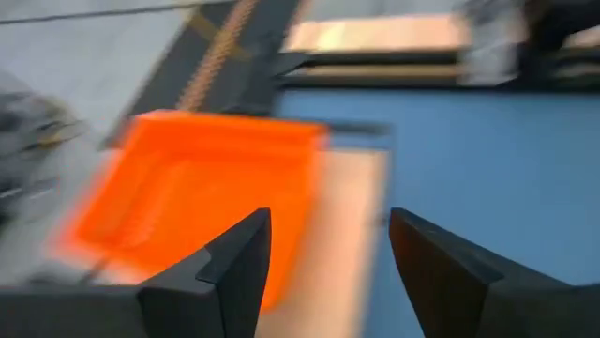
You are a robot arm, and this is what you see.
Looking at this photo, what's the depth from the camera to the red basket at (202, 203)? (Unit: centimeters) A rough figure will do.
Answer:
26 centimeters.
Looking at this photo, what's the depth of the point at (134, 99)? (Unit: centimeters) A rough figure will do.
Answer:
209 centimeters.
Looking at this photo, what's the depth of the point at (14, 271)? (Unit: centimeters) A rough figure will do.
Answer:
163 centimeters.
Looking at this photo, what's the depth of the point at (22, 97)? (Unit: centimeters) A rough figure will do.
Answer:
244 centimeters.
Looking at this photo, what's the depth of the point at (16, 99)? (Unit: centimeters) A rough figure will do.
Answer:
244 centimeters.
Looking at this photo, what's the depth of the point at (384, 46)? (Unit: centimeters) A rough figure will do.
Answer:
48 centimeters.
